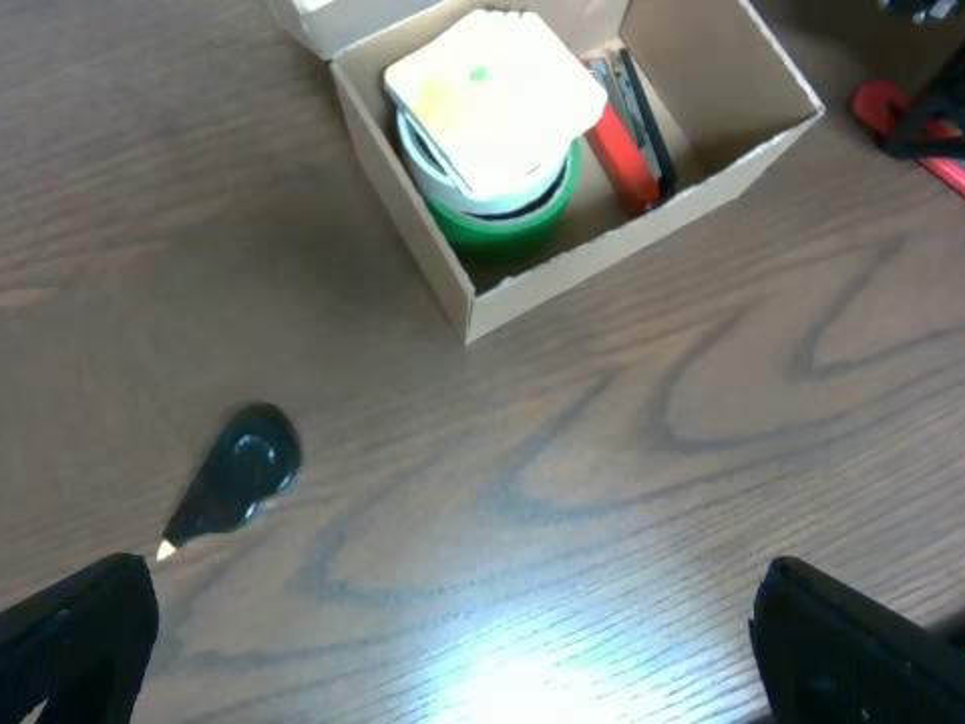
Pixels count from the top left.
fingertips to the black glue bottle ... 280 mm
